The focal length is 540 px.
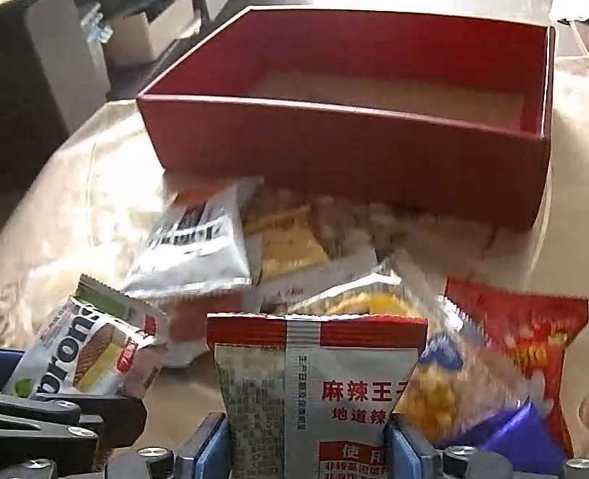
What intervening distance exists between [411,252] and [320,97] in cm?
19.7

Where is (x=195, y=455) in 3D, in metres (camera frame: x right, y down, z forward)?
(-0.020, 0.043, 0.102)

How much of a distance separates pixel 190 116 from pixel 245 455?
0.277 metres

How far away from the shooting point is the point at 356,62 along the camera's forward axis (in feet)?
1.517

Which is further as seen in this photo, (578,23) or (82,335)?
(578,23)

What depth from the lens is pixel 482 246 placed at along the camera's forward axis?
0.306m

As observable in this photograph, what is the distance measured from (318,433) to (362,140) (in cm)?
22.1

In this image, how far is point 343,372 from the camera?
4.87 inches

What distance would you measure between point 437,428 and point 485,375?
1.16 inches

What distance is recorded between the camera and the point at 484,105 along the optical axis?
41.0 centimetres

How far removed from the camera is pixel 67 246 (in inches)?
14.37

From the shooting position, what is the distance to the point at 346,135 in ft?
1.042

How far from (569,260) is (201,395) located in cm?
22.1

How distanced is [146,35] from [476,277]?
2.705ft

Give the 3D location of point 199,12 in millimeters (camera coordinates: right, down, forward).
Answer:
(-213, -513, 1127)

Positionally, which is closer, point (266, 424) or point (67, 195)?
point (266, 424)

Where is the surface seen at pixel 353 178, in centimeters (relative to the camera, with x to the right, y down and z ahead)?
(3.7, -3.9, 33.9)

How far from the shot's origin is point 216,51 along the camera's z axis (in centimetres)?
43.8

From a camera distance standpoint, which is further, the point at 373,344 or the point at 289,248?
the point at 289,248

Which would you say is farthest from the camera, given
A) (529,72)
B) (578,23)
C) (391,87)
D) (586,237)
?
(578,23)

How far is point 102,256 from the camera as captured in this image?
1.150 ft

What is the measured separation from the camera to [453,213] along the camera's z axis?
1.063 ft

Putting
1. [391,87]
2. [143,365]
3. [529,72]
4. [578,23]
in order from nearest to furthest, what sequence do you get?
[143,365], [529,72], [391,87], [578,23]
